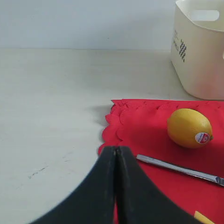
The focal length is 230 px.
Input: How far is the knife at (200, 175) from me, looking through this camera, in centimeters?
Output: 30.9 cm
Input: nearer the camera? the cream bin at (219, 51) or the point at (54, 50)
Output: the cream bin at (219, 51)
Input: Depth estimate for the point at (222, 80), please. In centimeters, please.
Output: 42.7 cm
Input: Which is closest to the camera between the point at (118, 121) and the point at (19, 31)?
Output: the point at (118, 121)
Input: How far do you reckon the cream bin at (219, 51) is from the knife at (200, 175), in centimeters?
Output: 21.3 cm
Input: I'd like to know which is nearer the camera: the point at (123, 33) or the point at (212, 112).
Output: the point at (212, 112)
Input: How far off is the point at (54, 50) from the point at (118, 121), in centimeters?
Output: 37.9 cm
